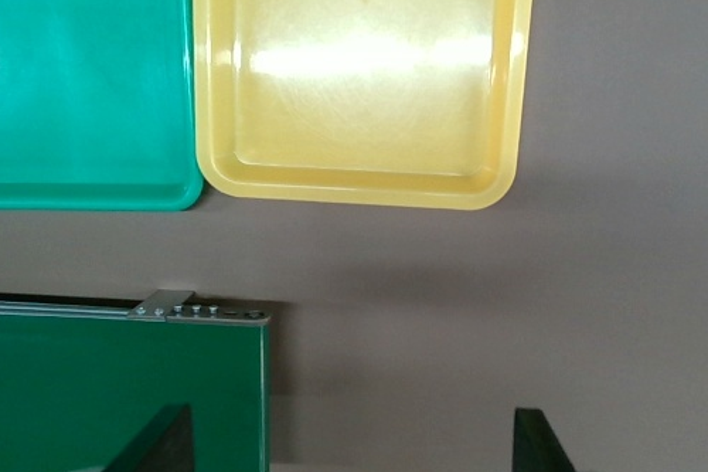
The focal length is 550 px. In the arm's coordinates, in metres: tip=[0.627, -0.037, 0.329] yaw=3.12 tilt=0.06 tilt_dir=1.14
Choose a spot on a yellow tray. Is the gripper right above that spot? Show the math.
Yellow tray: pixel (363, 184)
Going straight down, the gripper lands at: (387, 226)
Gap right in the picture: about -0.019 m
Gap up in the picture: about 0.039 m
Picture right, in the arm's axes = (cos(yaw), sin(yaw)) = (cos(3.12), sin(3.12)) = (-1.000, 0.022)
Picture up, in the arm's axes = (-sin(yaw), cos(yaw)) = (-0.022, -1.000)
Move = gap right * picture right + gap up * picture up = -0.019 * (-1.000, 0.022) + 0.039 * (-0.022, -1.000) = (0.018, -0.039) m
New position = tip + move = (0.627, -0.037) + (0.018, -0.039) = (0.645, -0.076) m
Length of the move = sqrt(0.018^2 + (-0.039)^2) = 0.043 m
Lined up (within 0.02 m)? 0.043 >= 0.02, so no
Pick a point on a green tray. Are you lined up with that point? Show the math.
Green tray: pixel (65, 199)
Going straight down, the gripper lands at: (387, 226)
Gap right in the picture: about -0.275 m
Gap up in the picture: about 0.030 m
Picture right, in the arm's axes = (cos(yaw), sin(yaw)) = (cos(3.12), sin(3.12)) = (-1.000, 0.022)
Picture up, in the arm's axes = (-sin(yaw), cos(yaw)) = (-0.022, -1.000)
Move = gap right * picture right + gap up * picture up = -0.275 * (-1.000, 0.022) + 0.030 * (-0.022, -1.000) = (0.274, -0.036) m
New position = tip + move = (0.627, -0.037) + (0.274, -0.036) = (0.901, -0.073) m
Length of the move = sqrt(0.274^2 + (-0.036)^2) = 0.276 m
Lined up (within 0.02 m)? 0.276 >= 0.02, so no
